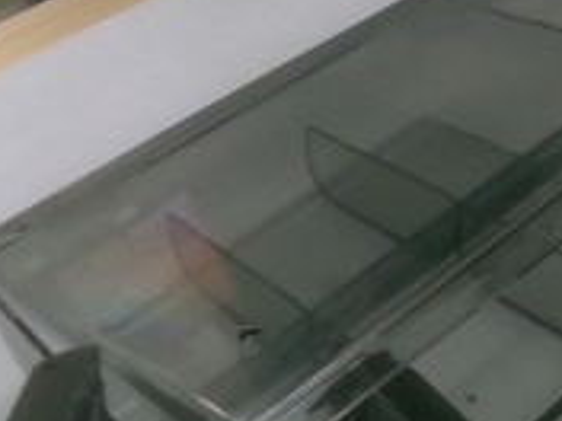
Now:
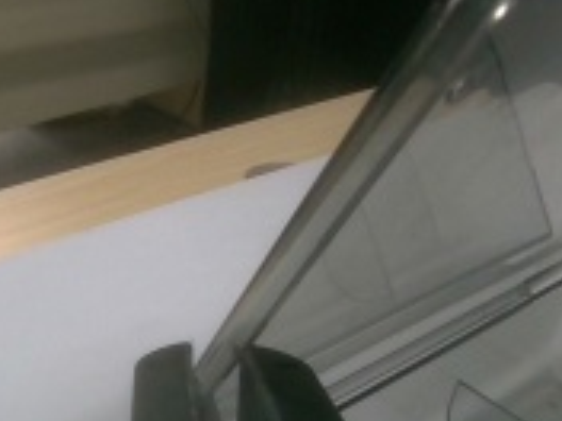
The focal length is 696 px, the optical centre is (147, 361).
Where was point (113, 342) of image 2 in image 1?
[19, 164]
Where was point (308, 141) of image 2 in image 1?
out of view
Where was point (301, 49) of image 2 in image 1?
out of view
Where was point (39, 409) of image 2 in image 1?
out of view
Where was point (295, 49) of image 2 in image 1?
out of view
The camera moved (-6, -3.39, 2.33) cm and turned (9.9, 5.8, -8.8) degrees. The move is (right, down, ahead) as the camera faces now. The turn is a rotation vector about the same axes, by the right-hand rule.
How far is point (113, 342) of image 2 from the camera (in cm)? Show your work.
Match in image 1: (19, 164)
Lens distortion: small
Without the rotation = (19, 164) rotated by (-9.9, -5.8, 8.8) degrees = (-27, 264)
Disparity in x = -27 - 113 = -140 px
Pixels from centre = -27 - 147 = -174 px
Depth = (focal length * move right - pixels from centre * move ahead) / disparity = (696 * (-6) - (-174) * 2.33) / (-140) = (-4176 - (-405.42)) / (-140) = -3770.58 / (-140) = 26.9 cm
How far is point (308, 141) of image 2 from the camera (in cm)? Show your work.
Match in image 1: out of view, so can't triangulate
Estimated depth: about 47.7 cm
